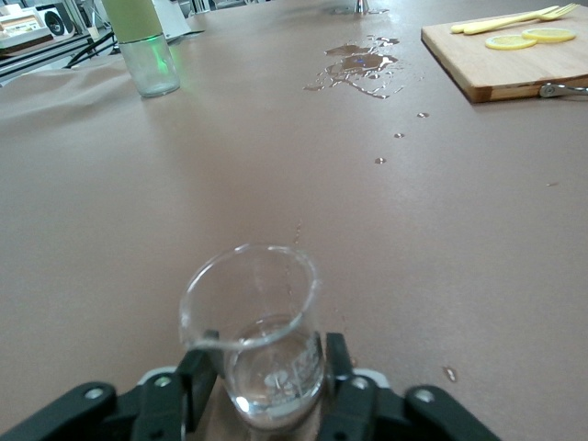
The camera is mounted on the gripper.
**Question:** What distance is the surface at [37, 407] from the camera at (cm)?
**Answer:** 16.5 cm

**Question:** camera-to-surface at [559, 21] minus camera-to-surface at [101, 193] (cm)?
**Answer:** 16.7 cm

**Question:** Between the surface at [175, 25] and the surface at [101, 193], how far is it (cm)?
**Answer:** 88.9 cm

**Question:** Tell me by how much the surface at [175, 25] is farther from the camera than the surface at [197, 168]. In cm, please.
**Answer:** 67.5 cm

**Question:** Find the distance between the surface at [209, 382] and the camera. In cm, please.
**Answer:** 14.6 cm

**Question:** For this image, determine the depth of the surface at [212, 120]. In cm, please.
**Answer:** 44.5 cm

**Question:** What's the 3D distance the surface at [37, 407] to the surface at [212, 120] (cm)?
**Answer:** 35.3 cm

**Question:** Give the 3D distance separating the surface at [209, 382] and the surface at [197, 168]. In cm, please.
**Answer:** 23.7 cm

